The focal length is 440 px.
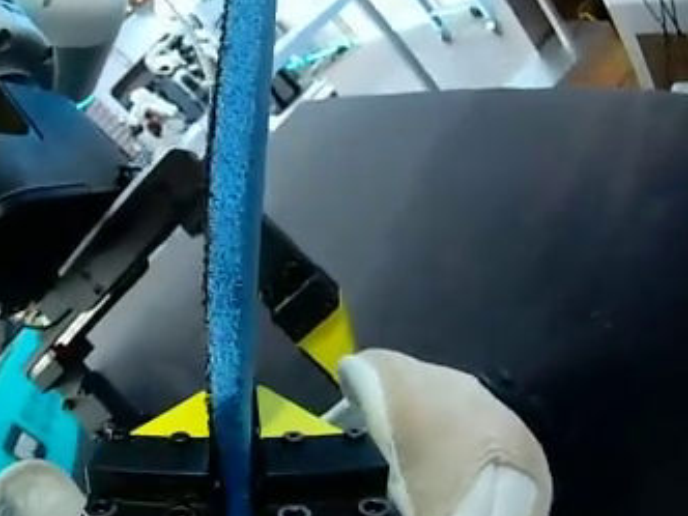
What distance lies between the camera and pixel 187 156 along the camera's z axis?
0.432ft

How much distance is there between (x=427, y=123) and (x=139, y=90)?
14.177 ft

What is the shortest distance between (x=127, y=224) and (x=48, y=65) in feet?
0.333

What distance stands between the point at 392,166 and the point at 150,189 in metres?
0.345

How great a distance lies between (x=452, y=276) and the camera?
0.288m

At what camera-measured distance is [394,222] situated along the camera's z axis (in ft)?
1.240

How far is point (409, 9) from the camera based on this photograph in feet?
9.891

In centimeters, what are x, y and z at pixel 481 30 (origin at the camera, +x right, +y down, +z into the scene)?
(95.8, -139.8, 244.9)

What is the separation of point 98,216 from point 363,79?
11.036 feet

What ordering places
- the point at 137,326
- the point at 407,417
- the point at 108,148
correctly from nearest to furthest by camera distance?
1. the point at 407,417
2. the point at 108,148
3. the point at 137,326

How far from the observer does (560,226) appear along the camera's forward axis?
0.250 m

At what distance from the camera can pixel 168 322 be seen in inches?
22.29

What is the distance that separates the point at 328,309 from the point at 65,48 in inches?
8.92

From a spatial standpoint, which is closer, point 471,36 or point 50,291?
point 50,291

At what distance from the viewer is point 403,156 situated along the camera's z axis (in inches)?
17.57

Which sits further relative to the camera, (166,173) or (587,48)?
(587,48)

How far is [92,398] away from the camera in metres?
0.160

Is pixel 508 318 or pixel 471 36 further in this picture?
pixel 471 36

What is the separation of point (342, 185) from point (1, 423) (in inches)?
19.61

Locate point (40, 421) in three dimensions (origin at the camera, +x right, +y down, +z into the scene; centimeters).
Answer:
(-37.2, 22.4, 43.5)

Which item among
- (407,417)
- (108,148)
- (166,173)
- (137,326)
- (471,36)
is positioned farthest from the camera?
(471,36)

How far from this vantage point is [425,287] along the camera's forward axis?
30.0 centimetres

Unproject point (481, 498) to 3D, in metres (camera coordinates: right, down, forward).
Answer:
(0.037, 0.059, 0.093)
